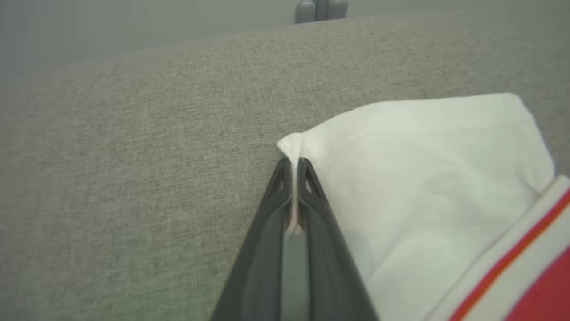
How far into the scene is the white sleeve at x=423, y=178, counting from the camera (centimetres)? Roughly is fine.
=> 9 cm.
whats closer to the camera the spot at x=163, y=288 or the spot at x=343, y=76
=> The spot at x=163, y=288.
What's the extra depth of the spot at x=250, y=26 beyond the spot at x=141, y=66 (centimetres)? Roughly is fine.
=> 28 cm.
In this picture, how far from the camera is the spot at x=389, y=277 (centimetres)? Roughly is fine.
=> 8 cm.
